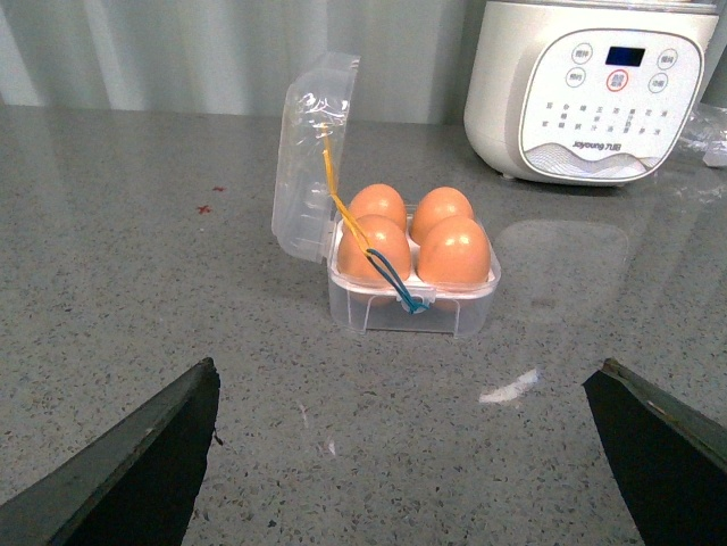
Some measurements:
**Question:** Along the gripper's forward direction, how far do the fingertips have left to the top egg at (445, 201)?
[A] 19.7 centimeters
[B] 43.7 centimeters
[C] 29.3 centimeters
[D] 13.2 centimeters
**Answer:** [A]

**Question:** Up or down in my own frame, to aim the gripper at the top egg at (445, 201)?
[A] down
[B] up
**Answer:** [A]

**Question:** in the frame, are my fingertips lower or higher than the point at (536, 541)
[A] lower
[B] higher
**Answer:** [B]

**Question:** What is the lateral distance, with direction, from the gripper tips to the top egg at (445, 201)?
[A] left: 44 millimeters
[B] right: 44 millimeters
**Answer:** [B]

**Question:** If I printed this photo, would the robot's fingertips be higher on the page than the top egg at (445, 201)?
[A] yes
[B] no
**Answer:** [B]

